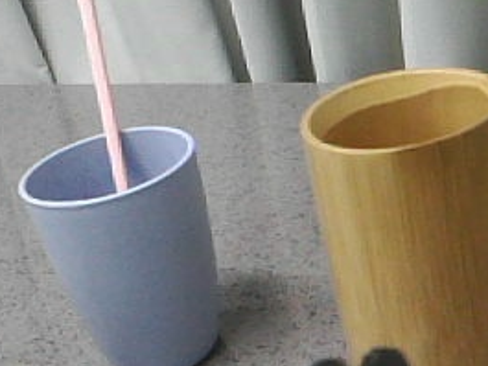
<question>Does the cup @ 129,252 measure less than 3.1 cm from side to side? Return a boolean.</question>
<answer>False</answer>
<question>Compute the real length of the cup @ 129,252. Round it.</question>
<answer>Approximately 12 cm.</answer>
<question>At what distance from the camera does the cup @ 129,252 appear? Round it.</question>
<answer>Approximately 39 cm.</answer>
